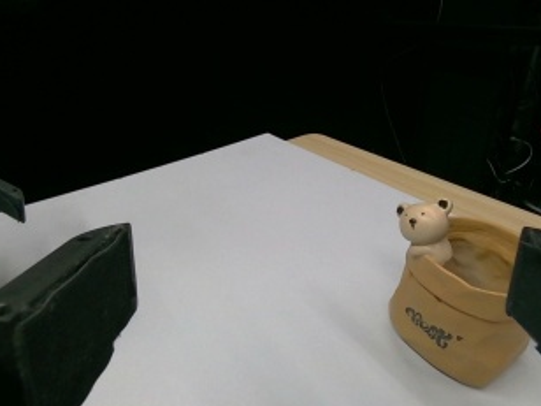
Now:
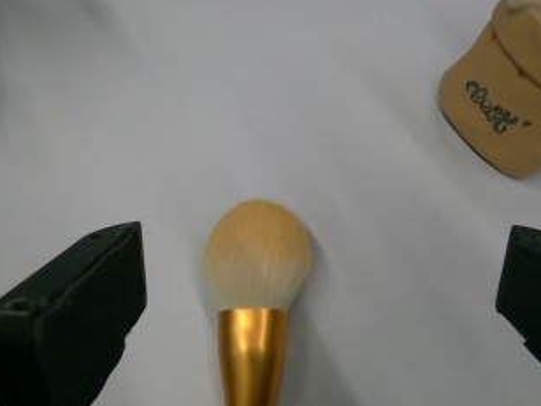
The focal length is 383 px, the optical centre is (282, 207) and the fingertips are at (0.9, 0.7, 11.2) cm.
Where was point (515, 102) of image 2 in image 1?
[443, 322]
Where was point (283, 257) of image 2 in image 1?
out of view
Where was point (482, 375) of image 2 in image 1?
out of view
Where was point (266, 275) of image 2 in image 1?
out of view
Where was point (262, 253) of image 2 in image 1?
out of view
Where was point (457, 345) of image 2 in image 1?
out of view
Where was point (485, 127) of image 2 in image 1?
[431, 344]
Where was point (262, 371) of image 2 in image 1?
out of view
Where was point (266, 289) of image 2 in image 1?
out of view
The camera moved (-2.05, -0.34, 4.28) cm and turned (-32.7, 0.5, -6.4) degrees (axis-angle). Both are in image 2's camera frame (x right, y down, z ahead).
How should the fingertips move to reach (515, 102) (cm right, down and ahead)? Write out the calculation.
In image 1: (443, 322)
Lens distortion: small
Corrected for the turn = (443, 322) rotated by (32.7, -0.5, 6.4) degrees = (435, 115)
Disparity in x = 435 - 515 = -80 px
Pixels from centre = 435 - 282 = 153 px
Depth = (focal length * move right - pixels from centre * move ahead) / disparity = (383 * (-2.05) - 153 * 4.28) / (-80) = (-785.15 - 654.84) / (-80) = -1439.99 / (-80) = 18.0 cm
Right of the camera ~ 11.1 cm
Down from the camera ~ -5.0 cm
From the fingertips = (right, down, depth) - fingertips = (11.1, -5.0, 18.0) - (0.9, 0.7, 11.2) = (10.2, -5.7, 6.8) cm
Between the fingers? no
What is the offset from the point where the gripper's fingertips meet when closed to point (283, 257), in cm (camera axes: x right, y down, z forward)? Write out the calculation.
In image 1: out of view, so can't triangulate
Estimated depth ~ 15.9 cm
Right of the camera = (x - centre x) * depth / focal length = (283 - 282) * 15.9 / 383 = 0.0 cm
Down from the camera = (y - centre y) * depth / focal length = (257 - 207) * 15.9 / 383 = 2.1 cm
From the fingertips = (right, down, depth) - fingertips = (0.0, 2.1, 15.9) - (0.9, 0.7, 11.2) = (-0.9, 1.4, 4.7) cm
Between the fingers? no
